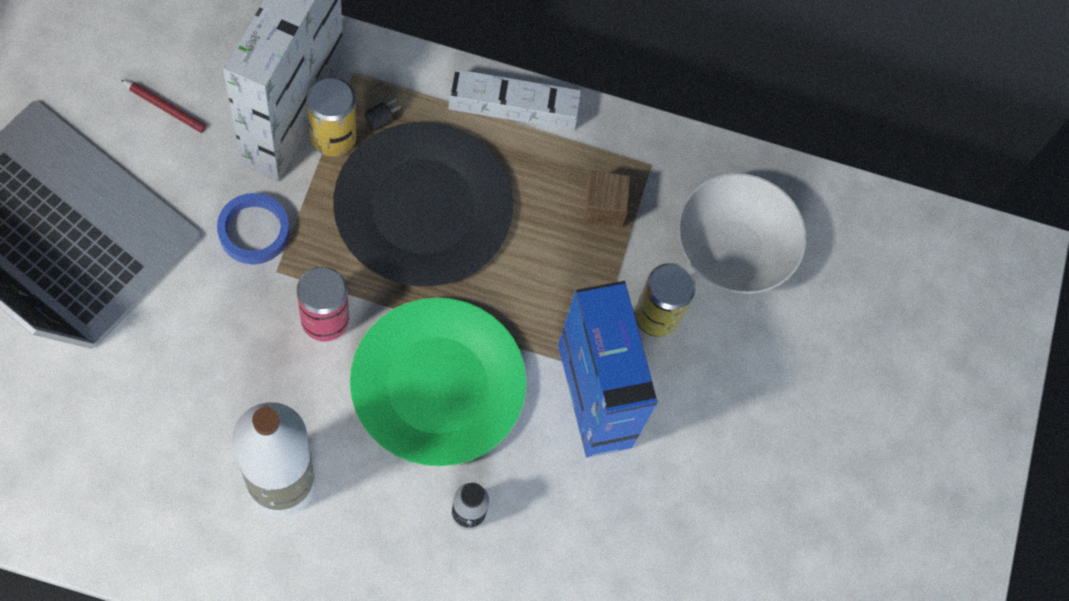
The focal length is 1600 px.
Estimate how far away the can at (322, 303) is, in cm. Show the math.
Actual size ~ 6.4 cm
Opposite edges: (298, 306), (348, 301)
Apparent size = sqrt((348 - 298)**2 + (306 - 301)**2) = 50 px
Distance from the camera = focal length * actual size / apparent size = 1600 * 6.4 / 50 = 204.8 cm
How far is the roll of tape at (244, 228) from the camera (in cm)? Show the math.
Actual size ~ 9.8 cm
Opposite edges: (217, 228), (289, 228)
Apparent size = 289 - 217 = 72 px
Distance from the camera = focal length * actual size / apparent size = 1600 * 9.8 / 72 = 217.8 cm
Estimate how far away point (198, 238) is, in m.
2.205
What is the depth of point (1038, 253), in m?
2.325
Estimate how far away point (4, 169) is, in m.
2.214
